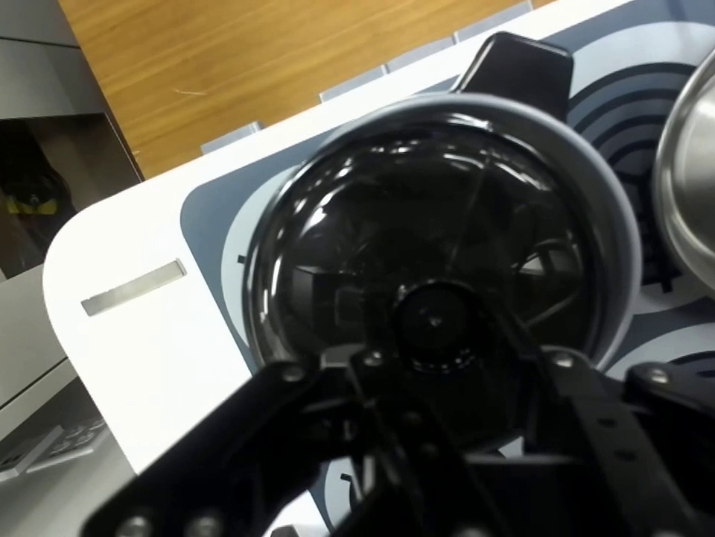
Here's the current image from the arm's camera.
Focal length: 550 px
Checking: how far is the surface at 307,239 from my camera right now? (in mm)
~168 millimeters

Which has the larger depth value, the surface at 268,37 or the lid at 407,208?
the surface at 268,37

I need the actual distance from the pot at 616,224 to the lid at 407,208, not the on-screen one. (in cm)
~6.1 centimeters

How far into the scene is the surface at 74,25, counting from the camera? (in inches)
~28.5 inches

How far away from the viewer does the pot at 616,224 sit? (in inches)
~6.4 inches

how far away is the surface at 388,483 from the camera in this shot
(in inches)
~3.5 inches

